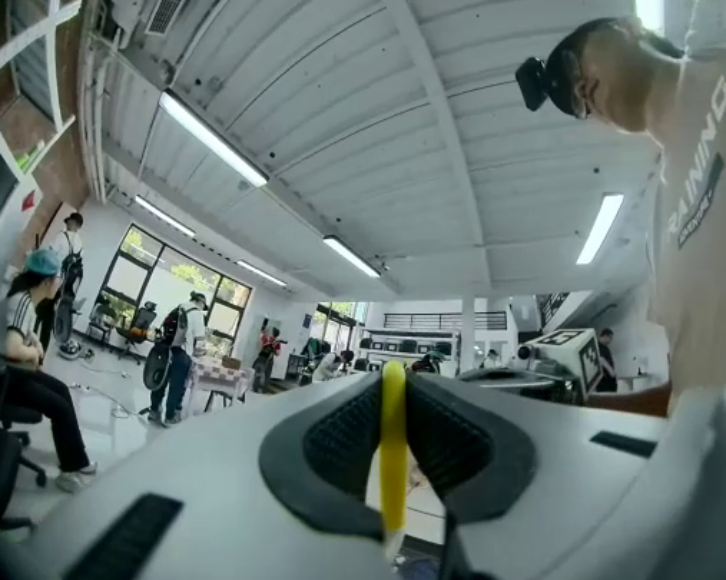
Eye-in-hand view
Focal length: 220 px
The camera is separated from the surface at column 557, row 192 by 59.6 inches.
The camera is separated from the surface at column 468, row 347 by 137.9 inches.
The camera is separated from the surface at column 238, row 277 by 210.7 inches.
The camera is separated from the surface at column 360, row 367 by 159.7 inches.
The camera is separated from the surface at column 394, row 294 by 184.4 inches.
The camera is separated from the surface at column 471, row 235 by 98.5 inches.
